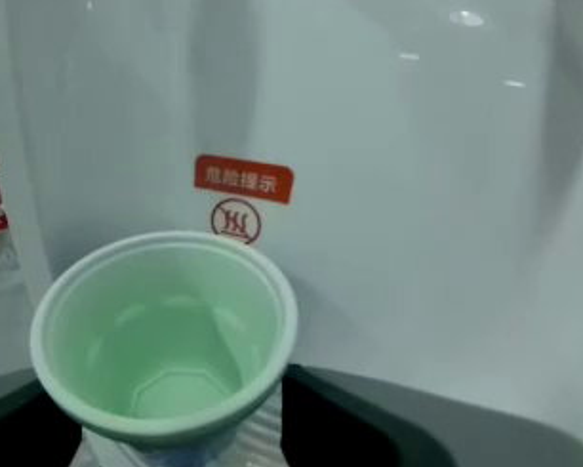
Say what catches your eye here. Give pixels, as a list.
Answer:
- white water dispenser [387,119]
- green cup [164,332]

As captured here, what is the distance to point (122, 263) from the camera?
78 mm

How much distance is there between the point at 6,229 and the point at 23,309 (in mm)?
99

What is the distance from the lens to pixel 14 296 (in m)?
0.188

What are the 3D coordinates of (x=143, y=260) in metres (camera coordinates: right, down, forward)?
(-0.045, 0.009, 0.081)

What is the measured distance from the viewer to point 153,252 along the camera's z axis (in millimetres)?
82

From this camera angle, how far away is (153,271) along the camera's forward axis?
83 millimetres

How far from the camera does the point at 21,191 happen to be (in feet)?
0.266

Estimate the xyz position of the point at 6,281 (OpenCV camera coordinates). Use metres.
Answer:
(-0.271, 0.053, 0.186)

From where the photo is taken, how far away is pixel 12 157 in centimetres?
7.4

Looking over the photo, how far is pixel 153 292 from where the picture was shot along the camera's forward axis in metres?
0.085

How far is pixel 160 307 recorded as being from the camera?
3.40 inches
